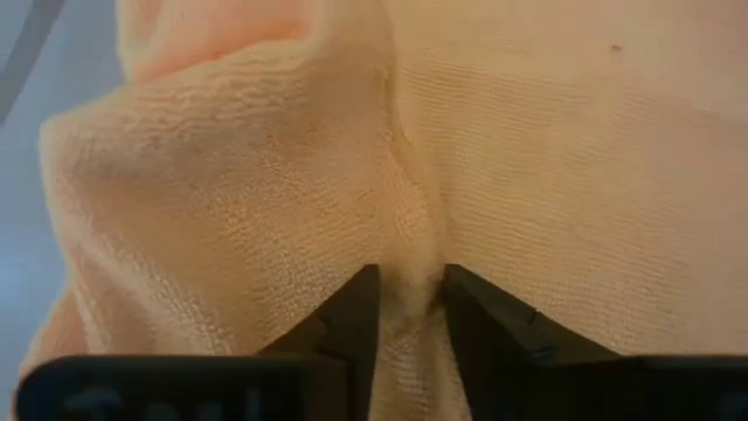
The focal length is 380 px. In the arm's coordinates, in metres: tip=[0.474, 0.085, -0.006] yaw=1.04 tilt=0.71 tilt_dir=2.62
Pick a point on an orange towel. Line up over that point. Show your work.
Orange towel: at (407, 253)
Going straight down, the gripper lands at: (412, 277)
Error right in the picture ≈ -0.001 m
Error up in the picture ≈ 0.006 m
Picture right, in the arm's axes = (cos(yaw), sin(yaw)) = (cos(1.04), sin(1.04)) = (0.506, 0.862)
Picture up, in the arm's axes = (-sin(yaw), cos(yaw)) = (-0.862, 0.506)
Move = error right × picture right + error up × picture up = -0.001 × (0.506, 0.862) + 0.006 × (-0.862, 0.506) = (-0.006, 0.002) m
New position = tip + move = (0.474, 0.085) + (-0.006, 0.002) = (0.468, 0.087) m
Distance to move = √((-0.006)² + 0.002²) = 0.006 m
Lined up already (within 0.02 m)? 0.006 < 0.02, so yes
